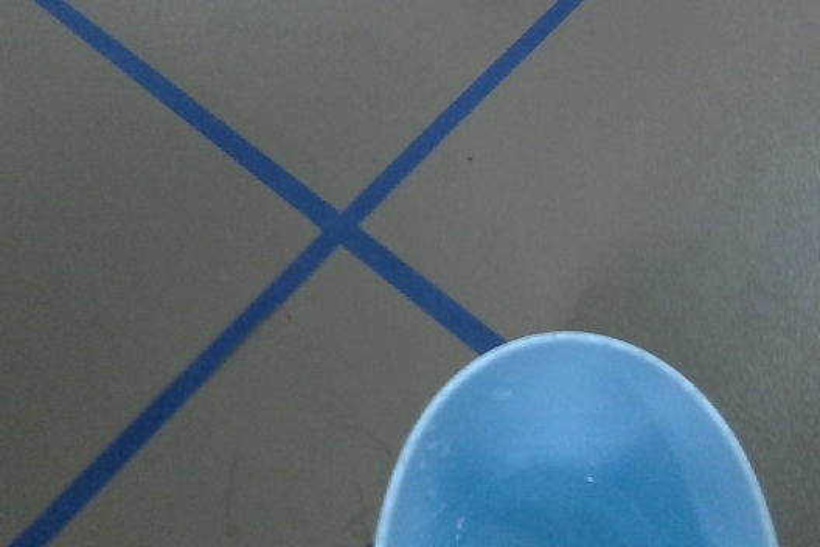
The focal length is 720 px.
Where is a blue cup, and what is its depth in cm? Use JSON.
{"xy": [567, 446], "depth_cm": 17.6}
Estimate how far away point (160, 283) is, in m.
0.28
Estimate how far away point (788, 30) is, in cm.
33.0
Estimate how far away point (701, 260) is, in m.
0.27
